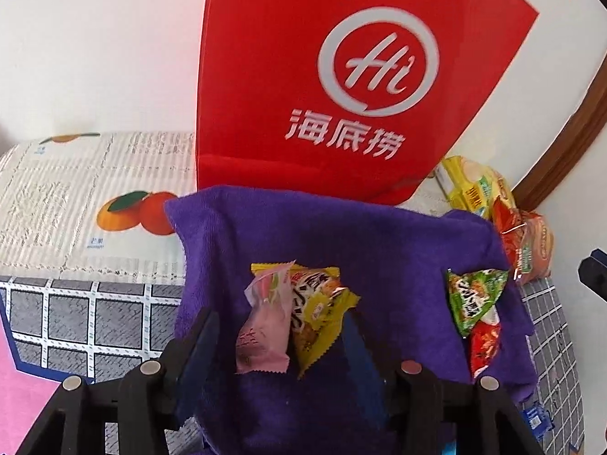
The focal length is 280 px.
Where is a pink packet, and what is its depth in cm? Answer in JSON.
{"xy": [261, 350], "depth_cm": 15.0}
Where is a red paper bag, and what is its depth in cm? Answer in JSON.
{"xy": [354, 48], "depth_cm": 13.5}
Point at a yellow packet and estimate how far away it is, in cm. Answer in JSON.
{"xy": [321, 300], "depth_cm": 15.4}
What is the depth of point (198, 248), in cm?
18.3
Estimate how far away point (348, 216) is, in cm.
23.6
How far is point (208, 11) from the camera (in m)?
0.110
